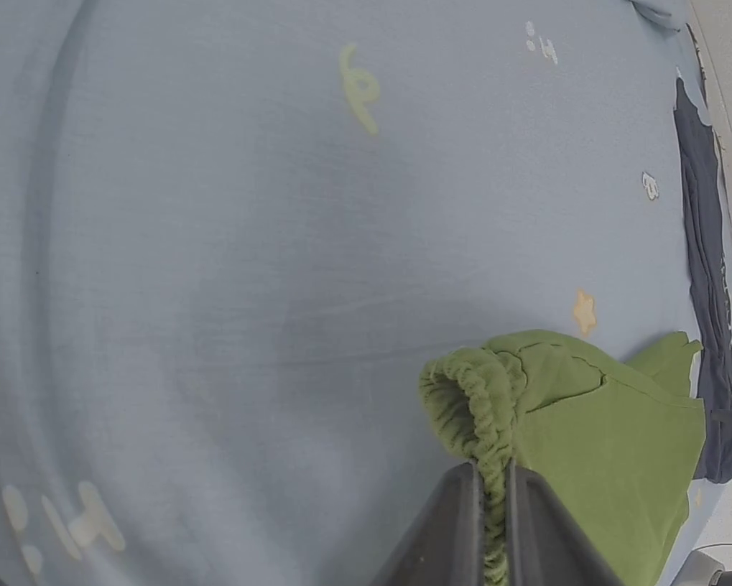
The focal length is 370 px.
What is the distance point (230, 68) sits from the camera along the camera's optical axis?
15.7 centimetres

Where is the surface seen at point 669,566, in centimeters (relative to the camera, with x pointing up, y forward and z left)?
(-39.9, 32.9, -37.8)

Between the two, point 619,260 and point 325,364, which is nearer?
point 325,364

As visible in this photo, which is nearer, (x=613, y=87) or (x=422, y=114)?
(x=422, y=114)

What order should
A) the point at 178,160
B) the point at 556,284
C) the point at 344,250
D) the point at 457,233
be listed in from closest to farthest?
the point at 178,160 < the point at 344,250 < the point at 457,233 < the point at 556,284

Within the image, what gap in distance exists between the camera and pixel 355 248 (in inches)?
7.05

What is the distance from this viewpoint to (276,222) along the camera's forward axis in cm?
16.4

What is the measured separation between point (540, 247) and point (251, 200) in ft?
0.616

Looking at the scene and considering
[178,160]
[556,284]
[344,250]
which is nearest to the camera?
[178,160]

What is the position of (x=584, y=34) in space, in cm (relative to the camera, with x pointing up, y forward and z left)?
(29.3, 30.7, -22.0)

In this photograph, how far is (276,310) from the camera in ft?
0.530

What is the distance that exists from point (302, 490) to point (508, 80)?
288mm

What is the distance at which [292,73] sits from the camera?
169mm

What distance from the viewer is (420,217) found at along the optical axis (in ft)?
0.645

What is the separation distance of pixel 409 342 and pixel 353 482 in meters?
0.072

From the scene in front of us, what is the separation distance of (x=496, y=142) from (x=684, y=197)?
0.420 metres

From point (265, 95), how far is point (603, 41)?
422 millimetres

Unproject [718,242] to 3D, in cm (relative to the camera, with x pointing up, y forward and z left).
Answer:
(8.9, 46.2, -61.7)

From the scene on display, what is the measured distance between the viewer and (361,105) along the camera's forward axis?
185 mm

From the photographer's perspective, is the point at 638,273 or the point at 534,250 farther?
the point at 638,273

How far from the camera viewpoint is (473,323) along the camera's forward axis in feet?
0.681

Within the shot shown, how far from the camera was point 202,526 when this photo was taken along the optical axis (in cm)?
13.9

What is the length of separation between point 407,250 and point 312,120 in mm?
79
